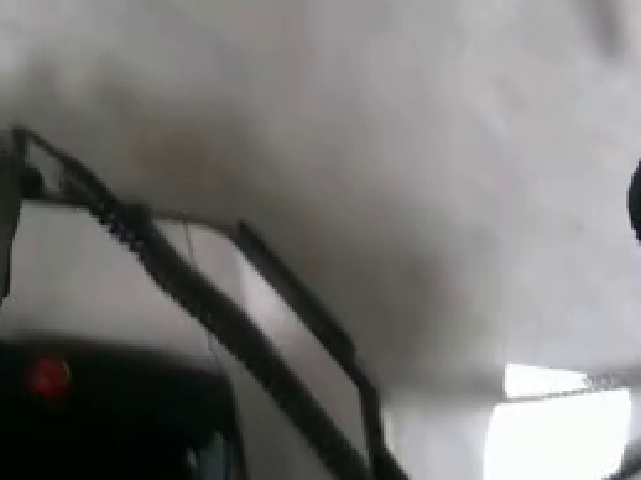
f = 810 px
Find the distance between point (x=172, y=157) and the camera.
Around 33.8in.
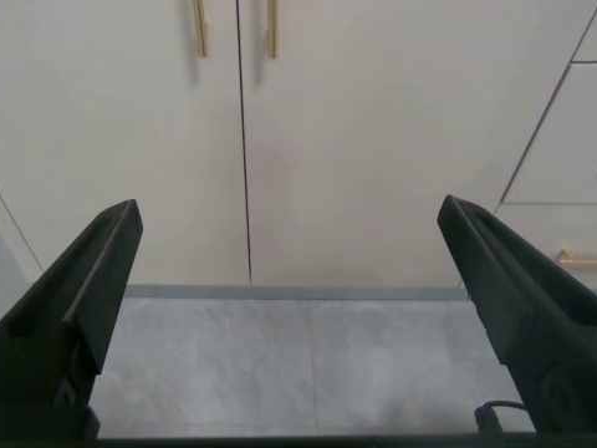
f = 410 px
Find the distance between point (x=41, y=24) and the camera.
Around 17.8in.
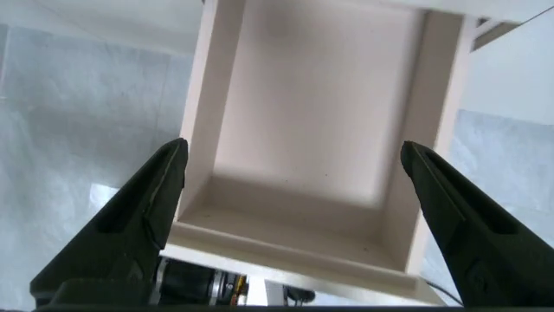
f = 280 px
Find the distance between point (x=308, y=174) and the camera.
Around 21.0in.
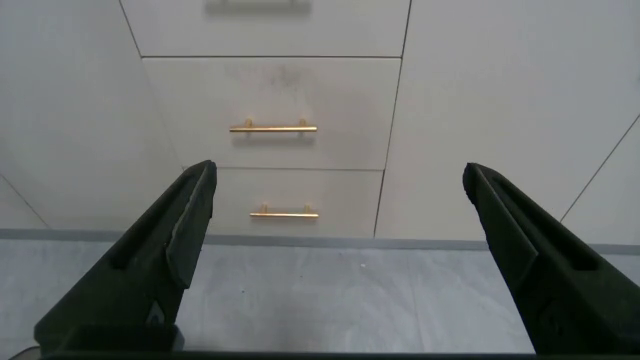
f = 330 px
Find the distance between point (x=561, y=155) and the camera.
Around 23.5in.
